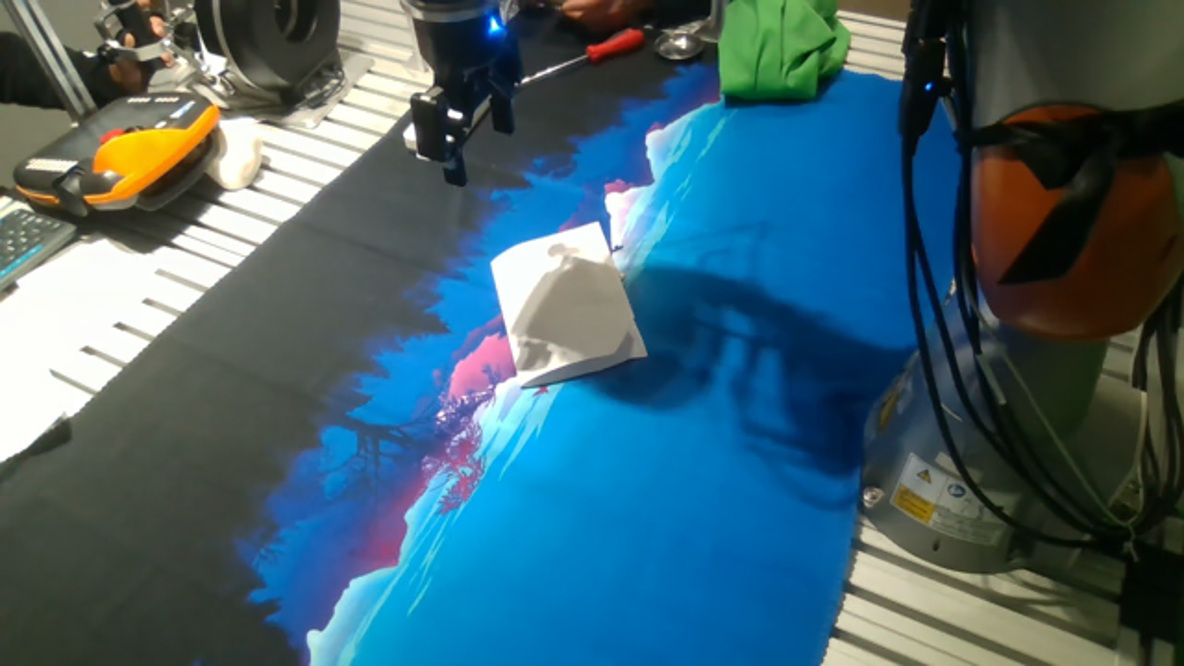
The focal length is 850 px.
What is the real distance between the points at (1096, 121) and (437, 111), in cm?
48.4
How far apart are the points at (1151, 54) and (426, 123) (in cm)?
52.4
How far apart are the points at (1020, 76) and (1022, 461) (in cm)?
31.8
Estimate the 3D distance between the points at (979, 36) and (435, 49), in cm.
42.1
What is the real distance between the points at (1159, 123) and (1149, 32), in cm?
4.6
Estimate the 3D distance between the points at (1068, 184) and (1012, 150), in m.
0.04
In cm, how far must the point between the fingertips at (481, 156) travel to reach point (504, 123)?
4.4
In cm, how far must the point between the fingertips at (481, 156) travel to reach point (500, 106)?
5.2
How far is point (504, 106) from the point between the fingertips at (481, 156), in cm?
5.3
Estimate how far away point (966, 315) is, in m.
0.68
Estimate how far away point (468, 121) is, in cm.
75.8
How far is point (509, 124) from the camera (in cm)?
84.4
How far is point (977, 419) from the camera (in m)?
0.66
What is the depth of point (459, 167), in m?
0.78
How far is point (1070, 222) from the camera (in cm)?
47.1
